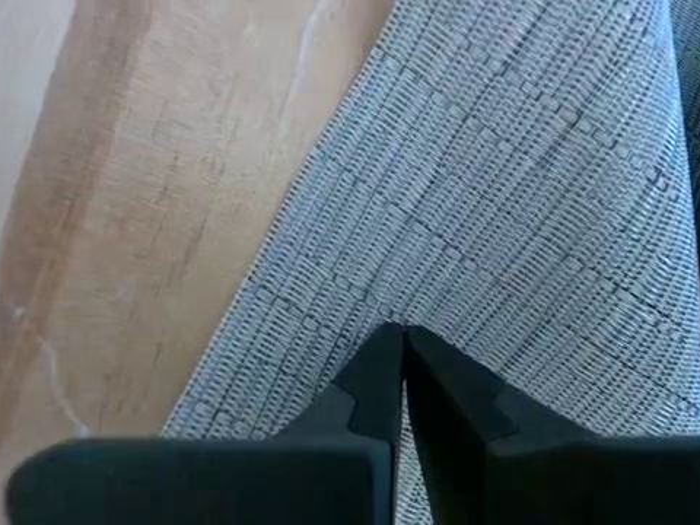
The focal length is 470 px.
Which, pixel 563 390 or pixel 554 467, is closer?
pixel 554 467

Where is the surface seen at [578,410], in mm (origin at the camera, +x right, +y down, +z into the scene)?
(53, 34, 106)

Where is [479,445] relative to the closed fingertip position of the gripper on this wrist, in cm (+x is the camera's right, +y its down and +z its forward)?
(0.3, 0.3, -5.0)

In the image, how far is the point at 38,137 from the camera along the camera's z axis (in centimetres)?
6.6

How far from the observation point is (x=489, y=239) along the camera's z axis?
0.100 metres

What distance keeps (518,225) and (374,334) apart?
0.126ft

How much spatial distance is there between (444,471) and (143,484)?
0.053 metres

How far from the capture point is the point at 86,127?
0.069 metres

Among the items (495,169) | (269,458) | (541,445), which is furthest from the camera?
(495,169)

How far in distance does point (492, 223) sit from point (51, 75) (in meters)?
0.081

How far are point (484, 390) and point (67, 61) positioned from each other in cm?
7.6

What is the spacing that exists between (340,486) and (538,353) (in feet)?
0.271

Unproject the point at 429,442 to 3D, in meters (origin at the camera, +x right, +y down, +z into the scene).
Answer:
(0.014, 0.032, 0.082)

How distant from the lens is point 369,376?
76 mm

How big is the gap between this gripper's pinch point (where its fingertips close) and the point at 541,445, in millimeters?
54

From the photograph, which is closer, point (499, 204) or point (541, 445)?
point (541, 445)

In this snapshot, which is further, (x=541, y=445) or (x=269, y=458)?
(x=541, y=445)

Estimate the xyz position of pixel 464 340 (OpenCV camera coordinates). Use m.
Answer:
(0.025, 0.017, 0.103)

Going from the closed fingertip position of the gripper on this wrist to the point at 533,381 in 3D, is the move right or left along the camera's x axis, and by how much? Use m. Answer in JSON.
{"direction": "right", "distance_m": 0.028}

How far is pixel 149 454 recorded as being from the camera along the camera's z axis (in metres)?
0.034

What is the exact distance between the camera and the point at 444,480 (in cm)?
7.4

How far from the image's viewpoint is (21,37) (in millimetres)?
64

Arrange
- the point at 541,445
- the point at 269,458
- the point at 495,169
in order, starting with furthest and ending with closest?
the point at 495,169 → the point at 541,445 → the point at 269,458

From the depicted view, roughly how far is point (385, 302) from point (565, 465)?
0.060m

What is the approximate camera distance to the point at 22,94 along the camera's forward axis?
0.065 metres

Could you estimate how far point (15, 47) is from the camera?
0.208 ft
